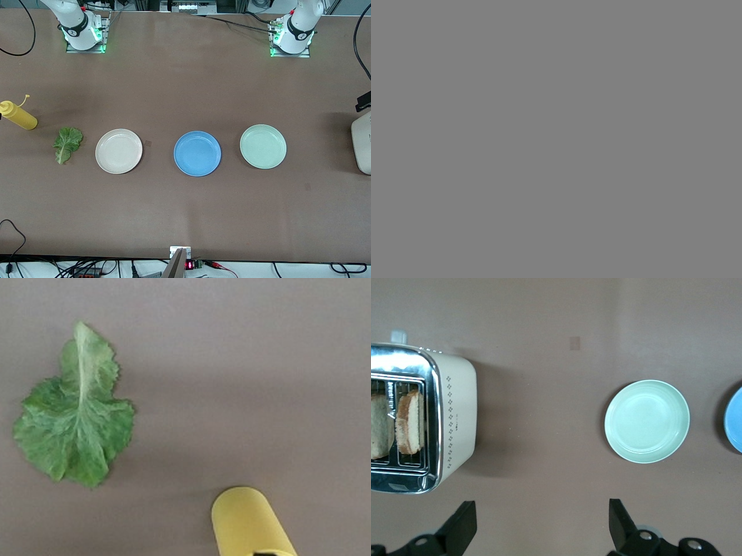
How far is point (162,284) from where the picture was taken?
0.486m.
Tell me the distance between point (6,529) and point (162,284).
0.319m.
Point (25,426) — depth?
0.497m.
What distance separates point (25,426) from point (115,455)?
0.100m.
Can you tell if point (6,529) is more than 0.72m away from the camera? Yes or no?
No.
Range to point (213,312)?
0.495m.
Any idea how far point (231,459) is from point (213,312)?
0.158m.
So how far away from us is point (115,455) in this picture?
0.522m.
